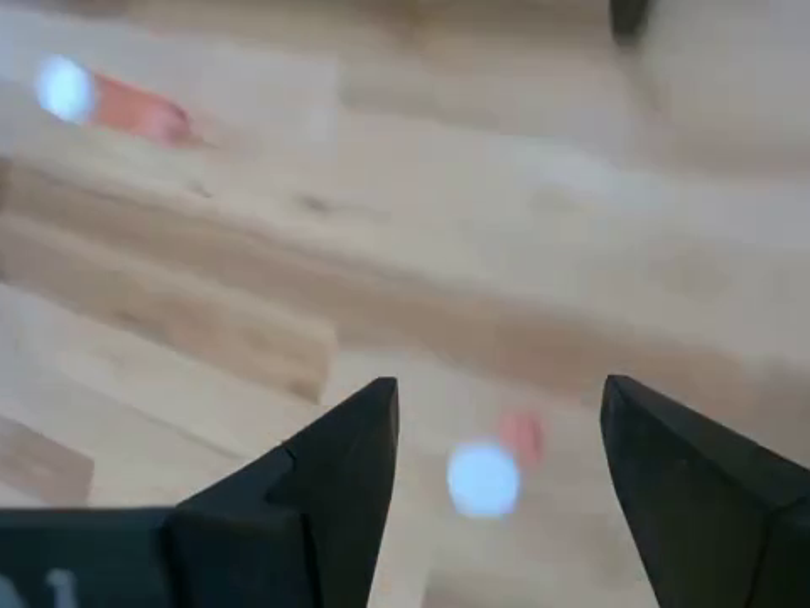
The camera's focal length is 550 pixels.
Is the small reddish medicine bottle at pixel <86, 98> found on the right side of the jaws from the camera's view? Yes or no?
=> no
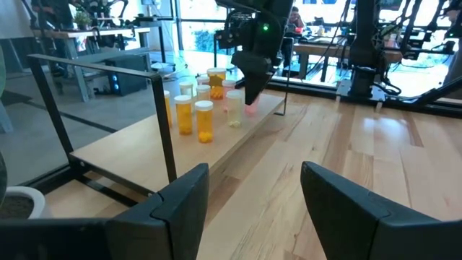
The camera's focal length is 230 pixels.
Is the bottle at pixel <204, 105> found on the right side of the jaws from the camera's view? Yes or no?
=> no
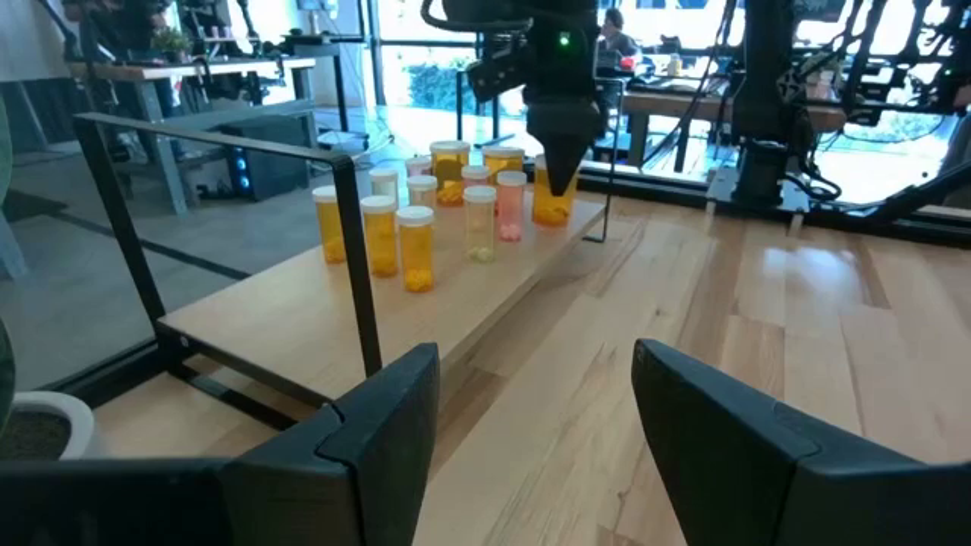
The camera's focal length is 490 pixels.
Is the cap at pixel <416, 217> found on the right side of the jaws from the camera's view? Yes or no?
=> no
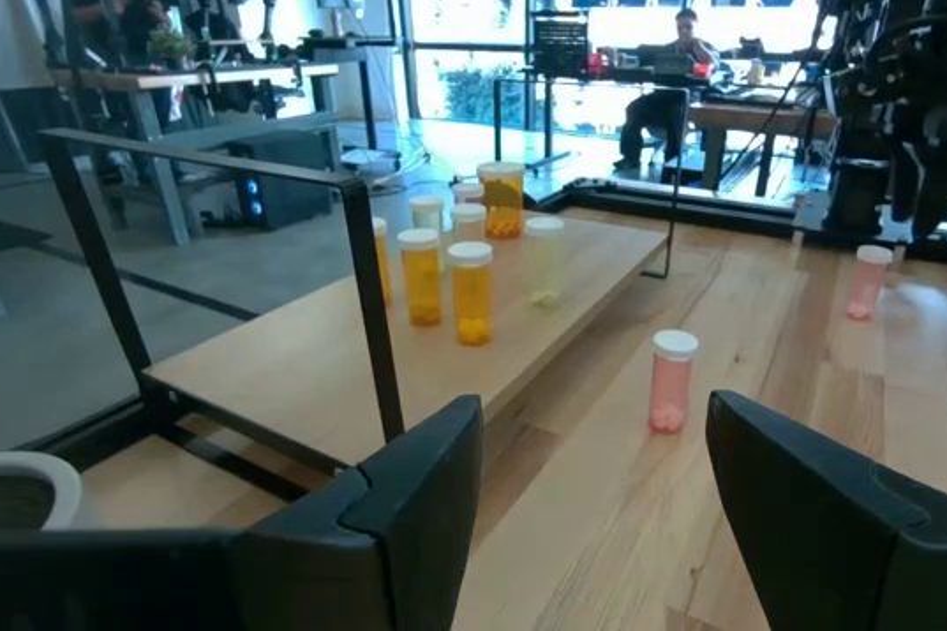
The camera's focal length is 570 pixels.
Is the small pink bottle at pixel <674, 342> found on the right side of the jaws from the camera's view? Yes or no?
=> yes
